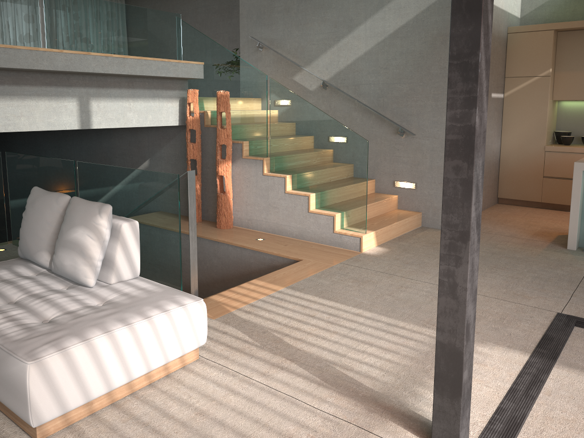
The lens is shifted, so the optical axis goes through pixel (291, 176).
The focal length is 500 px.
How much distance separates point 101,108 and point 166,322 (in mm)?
3491

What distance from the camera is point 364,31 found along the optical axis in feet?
20.8

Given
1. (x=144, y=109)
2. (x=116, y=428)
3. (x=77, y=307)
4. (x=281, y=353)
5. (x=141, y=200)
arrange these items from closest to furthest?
(x=116, y=428), (x=77, y=307), (x=281, y=353), (x=141, y=200), (x=144, y=109)

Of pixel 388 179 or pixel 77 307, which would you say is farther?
pixel 388 179

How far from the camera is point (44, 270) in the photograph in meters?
3.30

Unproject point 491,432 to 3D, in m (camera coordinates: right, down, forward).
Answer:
(0.90, 1.15, 2.27)

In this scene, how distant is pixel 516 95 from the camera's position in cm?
722

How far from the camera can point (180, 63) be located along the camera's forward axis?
19.3 feet

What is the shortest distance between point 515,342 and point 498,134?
15.5 ft

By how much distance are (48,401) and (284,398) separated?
1.08m

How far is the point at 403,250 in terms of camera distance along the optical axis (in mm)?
5108

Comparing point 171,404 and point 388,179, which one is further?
point 388,179

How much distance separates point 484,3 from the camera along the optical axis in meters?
1.87

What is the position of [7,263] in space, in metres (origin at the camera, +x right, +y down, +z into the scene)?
(-1.92, 0.58, 3.40)

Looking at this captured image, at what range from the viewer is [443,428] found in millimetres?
2146

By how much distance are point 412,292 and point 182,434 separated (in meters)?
2.26

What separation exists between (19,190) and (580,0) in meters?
7.60

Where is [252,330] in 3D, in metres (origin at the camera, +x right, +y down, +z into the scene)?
(-0.26, 1.01, 3.29)

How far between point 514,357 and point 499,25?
5.27m

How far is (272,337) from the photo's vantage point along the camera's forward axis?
10.5ft

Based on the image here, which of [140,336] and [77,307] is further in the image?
[77,307]

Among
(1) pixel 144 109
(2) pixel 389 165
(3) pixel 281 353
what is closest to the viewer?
(3) pixel 281 353

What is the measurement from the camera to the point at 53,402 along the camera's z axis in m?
2.17
